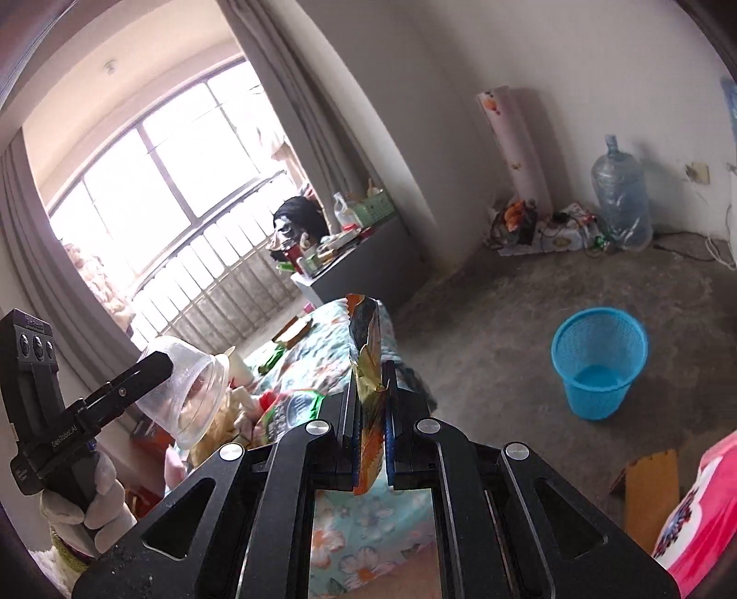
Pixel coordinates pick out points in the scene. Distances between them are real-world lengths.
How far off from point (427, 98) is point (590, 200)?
3.279 ft

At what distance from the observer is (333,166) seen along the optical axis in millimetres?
1412

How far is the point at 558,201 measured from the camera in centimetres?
124.7

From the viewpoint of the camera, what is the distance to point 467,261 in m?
1.474

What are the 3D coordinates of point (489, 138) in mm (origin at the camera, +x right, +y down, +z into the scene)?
(646, -947, 1337)

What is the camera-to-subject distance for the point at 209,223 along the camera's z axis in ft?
6.559

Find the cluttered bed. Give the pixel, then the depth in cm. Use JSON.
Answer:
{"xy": [340, 543], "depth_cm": 21.7}

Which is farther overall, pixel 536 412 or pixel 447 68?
pixel 447 68

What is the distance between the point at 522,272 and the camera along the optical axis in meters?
1.163

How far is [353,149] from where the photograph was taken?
1.398 metres

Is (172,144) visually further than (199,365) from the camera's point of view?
Yes

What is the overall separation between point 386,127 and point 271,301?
1852mm

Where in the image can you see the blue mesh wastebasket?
(599, 365)

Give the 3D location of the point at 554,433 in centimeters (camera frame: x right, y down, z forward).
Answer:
(47.1, 35.0, 58.3)

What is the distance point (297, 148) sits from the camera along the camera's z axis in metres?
1.288

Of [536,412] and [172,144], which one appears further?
[172,144]

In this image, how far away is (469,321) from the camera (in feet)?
3.662

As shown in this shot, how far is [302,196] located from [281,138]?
0.552 meters

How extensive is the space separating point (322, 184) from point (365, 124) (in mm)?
407

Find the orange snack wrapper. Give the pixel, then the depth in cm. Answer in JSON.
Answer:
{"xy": [368, 415], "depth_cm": 9.1}
